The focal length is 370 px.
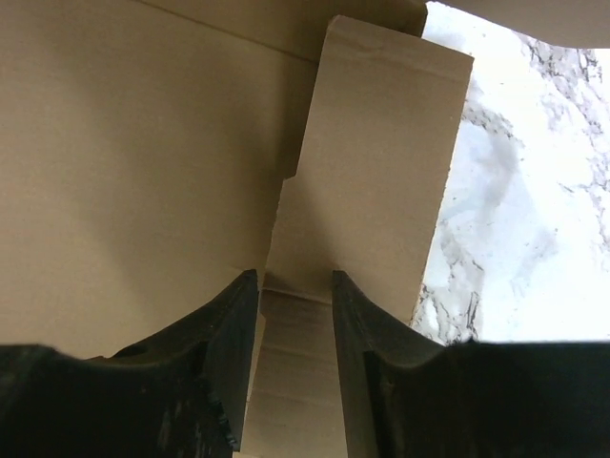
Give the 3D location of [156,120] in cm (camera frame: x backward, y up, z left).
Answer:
(-18.6, 5.6, 7.6)

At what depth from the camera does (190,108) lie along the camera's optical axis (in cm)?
18.7

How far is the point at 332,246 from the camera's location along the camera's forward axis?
0.498 ft

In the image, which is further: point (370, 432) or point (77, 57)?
point (77, 57)

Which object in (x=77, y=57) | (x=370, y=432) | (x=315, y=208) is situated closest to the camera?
(x=370, y=432)

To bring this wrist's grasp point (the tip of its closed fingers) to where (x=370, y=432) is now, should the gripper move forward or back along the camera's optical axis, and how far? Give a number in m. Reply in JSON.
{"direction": "back", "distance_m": 0.087}

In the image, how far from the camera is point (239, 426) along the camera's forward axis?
112mm

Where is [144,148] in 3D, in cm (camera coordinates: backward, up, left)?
(-18.7, 4.2, 8.2)

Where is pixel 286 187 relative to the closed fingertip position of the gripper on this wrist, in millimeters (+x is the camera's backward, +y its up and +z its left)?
(-1, 37, 3)

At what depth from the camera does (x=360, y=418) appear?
0.229 feet

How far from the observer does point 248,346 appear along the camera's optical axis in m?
0.125

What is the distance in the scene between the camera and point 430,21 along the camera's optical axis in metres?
0.195

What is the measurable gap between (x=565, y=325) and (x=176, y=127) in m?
0.244

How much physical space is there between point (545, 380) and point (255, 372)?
136 mm

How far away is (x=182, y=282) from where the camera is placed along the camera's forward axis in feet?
0.634

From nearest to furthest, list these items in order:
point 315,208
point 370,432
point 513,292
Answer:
1. point 370,432
2. point 315,208
3. point 513,292

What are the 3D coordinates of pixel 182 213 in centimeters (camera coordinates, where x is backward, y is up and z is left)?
(-19.1, 0.9, 6.4)

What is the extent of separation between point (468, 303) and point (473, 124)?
0.326 ft

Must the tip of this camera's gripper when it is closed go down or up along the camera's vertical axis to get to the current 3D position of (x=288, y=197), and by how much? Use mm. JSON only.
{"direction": "up", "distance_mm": 33}

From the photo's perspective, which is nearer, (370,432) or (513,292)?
(370,432)

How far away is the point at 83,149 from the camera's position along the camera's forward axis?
184mm

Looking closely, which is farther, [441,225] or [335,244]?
[441,225]

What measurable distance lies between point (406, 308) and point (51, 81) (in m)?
0.199

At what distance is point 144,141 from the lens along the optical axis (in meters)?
0.186

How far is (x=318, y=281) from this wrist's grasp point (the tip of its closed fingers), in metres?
0.011

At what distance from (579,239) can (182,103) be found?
0.761 feet

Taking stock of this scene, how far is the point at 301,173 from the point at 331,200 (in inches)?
0.64
